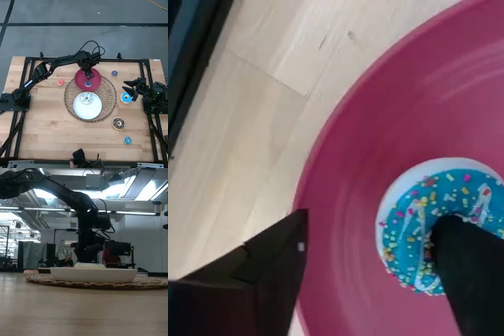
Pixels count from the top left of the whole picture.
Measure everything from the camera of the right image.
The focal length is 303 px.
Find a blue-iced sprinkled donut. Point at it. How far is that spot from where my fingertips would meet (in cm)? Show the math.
Where the fingertips would meet: at (371, 224), depth ≈ 11.0 cm
Blue-iced sprinkled donut: at (416, 224), depth ≈ 9.7 cm
Ahead = object depth - fingertip depth = 9.7 - 11.0 = -1.3 cm
Right of the fingertips ≈ 1.3 cm
Down from the fingertips ≈ -0.2 cm
Total distance = sqrt(ahead^2 + right^2 + down^2) = sqrt((-1.3)^2 + 1.3^2 + (-0.2)^2) = 1.8 cm
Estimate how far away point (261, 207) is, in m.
0.150
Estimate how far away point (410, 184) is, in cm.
9.4
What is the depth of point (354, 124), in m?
0.106
